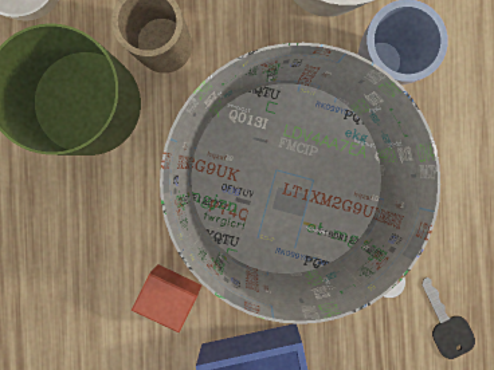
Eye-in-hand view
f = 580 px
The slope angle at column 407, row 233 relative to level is 90 degrees.
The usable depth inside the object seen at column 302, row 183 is 12 centimeters.
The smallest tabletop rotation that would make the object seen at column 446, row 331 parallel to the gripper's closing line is 63 degrees.
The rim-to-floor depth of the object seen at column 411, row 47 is 7 centimeters.
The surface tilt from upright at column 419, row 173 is 0 degrees.
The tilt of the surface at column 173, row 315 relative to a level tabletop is 0 degrees.
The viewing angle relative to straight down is 2 degrees.
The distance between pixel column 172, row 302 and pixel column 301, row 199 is 11 centimeters.
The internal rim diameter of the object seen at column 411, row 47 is 4 centimeters.
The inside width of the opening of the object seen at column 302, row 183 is 13 centimeters.
